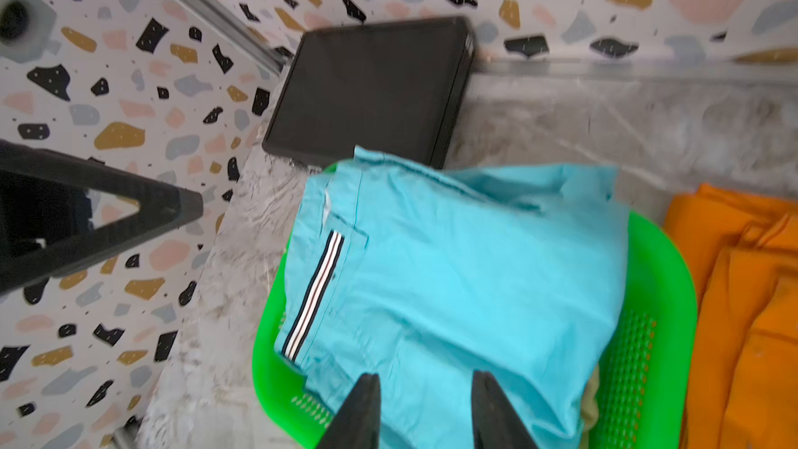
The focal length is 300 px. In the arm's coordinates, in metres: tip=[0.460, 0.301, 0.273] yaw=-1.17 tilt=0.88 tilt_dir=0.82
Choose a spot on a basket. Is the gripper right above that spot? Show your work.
Basket: pixel (646, 356)
Spot straight below the gripper: (518, 351)
Error right in the image ≈ 0.083 m
Error up in the image ≈ -0.001 m
Image right, in the arm's axes = (cos(yaw), sin(yaw)) = (cos(-1.17), sin(-1.17)) = (0.390, -0.921)
Image up, in the arm's axes = (-sin(yaw), cos(yaw)) = (0.921, 0.390)
Move = error right · image right + error up · image up = 0.083 · (0.390, -0.921) + (-0.001) · (0.921, 0.390) = (0.031, -0.077) m
Target = tip + move = (0.460, 0.301) + (0.031, -0.077) = (0.491, 0.224) m
Length of the move = √(0.031² + (-0.077)²) = 0.083 m
Lined up (within 0.02 m)? 0.083 ≥ 0.02, so no
